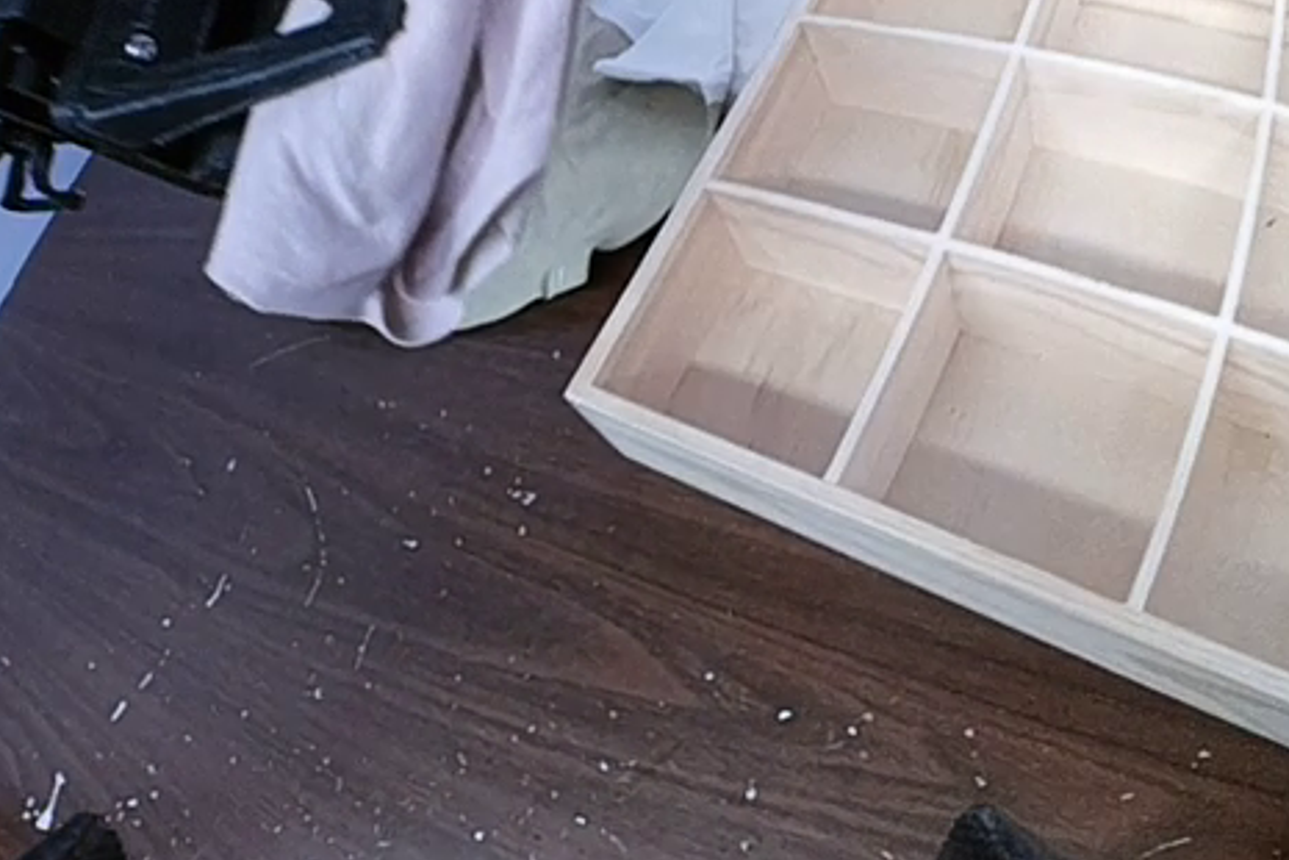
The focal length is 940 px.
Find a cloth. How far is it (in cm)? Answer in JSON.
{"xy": [381, 187], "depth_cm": 19.5}
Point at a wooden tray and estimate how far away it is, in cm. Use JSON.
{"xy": [1010, 306], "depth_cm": 25.5}
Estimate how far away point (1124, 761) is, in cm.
20.4
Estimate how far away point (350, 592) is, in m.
0.361
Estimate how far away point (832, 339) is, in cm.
30.7
